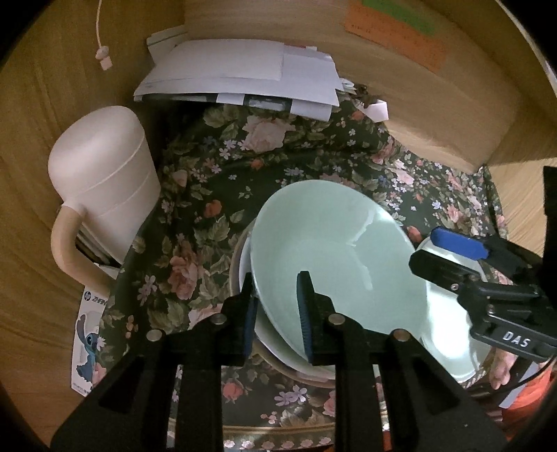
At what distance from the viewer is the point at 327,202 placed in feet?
0.48

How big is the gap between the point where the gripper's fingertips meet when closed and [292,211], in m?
0.04

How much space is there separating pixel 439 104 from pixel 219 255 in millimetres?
491

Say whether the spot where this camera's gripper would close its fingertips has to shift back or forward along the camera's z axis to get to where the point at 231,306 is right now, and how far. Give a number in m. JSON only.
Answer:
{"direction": "back", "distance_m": 0.045}

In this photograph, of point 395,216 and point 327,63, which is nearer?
point 327,63

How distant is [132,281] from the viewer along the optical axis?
0.400 feet

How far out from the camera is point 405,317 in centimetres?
11.6

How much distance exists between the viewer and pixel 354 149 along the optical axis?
11.79 inches

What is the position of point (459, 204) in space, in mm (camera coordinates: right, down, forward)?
(385, -41, 331)

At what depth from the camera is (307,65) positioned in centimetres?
19.0

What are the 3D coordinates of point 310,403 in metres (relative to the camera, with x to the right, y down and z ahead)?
(0.028, 0.156, 0.134)

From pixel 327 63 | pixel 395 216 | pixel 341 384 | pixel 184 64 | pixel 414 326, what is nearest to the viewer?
pixel 341 384

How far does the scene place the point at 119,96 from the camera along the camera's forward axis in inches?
5.28

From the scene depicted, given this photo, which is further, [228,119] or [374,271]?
[228,119]

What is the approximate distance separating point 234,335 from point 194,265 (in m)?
0.13

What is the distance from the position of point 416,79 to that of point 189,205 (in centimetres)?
44.1

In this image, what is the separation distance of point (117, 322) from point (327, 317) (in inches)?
5.36

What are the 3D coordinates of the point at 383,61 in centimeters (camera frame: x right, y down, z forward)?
(18.5, -28.4, 25.7)

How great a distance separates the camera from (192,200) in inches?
8.77

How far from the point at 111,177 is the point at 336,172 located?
0.903 ft

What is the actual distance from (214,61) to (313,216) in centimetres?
20.0

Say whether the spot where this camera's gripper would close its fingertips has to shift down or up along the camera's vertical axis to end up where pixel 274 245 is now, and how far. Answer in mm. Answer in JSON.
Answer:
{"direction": "up", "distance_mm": 22}

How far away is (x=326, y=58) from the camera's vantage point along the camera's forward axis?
8.16 inches

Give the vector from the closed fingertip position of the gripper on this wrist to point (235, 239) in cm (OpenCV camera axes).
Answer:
(-4.1, -2.0, 7.7)

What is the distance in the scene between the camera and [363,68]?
0.28 metres

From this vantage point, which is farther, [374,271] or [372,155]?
[372,155]

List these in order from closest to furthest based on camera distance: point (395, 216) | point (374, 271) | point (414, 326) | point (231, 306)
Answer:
1. point (231, 306)
2. point (414, 326)
3. point (374, 271)
4. point (395, 216)
